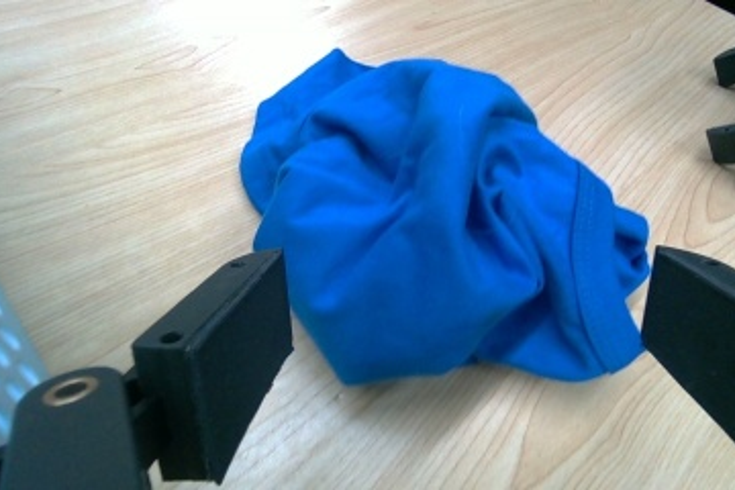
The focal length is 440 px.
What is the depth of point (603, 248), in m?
0.155
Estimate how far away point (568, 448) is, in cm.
16.1
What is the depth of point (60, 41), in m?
0.248
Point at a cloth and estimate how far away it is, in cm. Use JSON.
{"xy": [437, 223], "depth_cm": 12.4}
